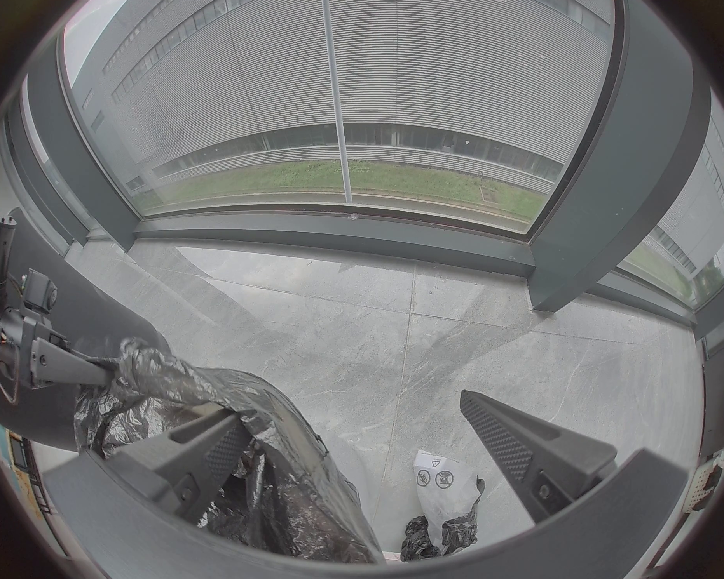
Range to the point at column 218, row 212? 18.9 inches
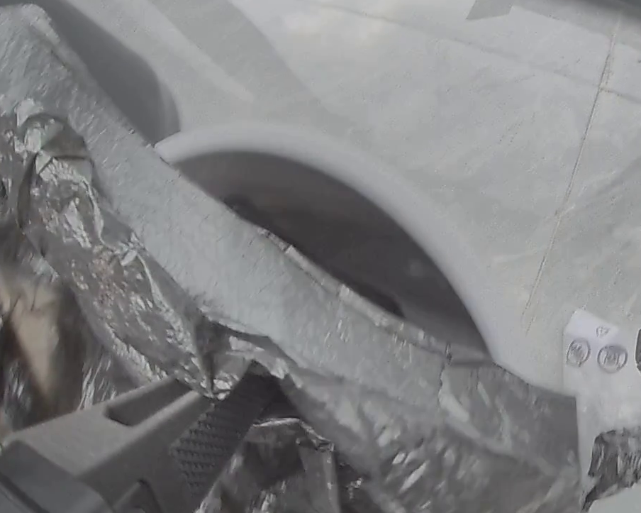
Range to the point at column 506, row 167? 11.6 inches
